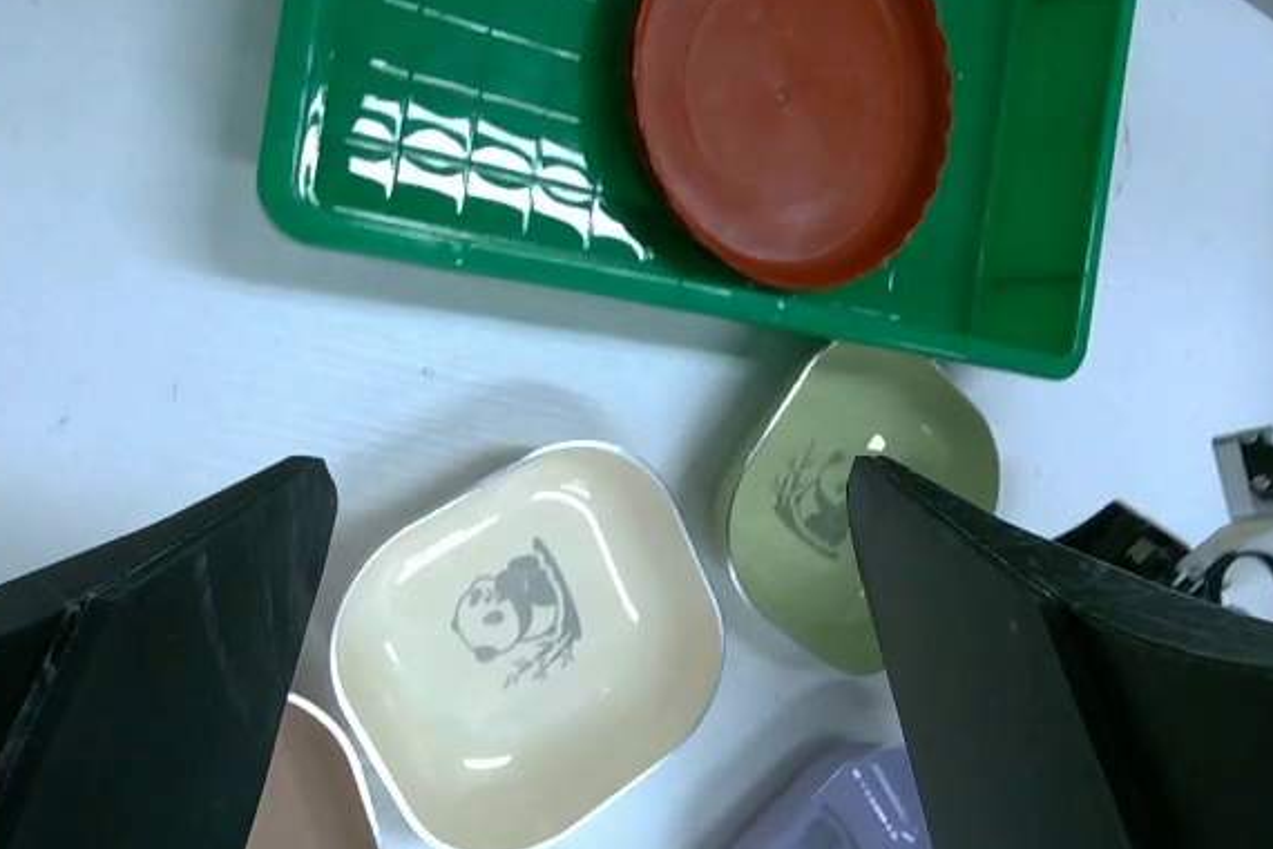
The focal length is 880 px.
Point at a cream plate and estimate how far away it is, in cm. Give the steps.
Location: (528, 644)
Endpoints: (366, 752), (694, 556)
Apparent size = sqrt((694 - 366)^2 + (752 - 556)^2) = 382 px
Actual size: about 14.6 cm
Distance from the camera = focal length * actual size / apparent size = 880 * 14.6 / 382 = 33.6 cm
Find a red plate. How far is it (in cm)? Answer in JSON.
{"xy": [789, 43], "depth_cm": 39.0}
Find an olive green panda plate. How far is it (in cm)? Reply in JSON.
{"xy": [865, 401], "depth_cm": 43.1}
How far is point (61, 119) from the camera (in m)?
0.279
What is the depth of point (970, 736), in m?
0.102
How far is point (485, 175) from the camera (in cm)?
34.0
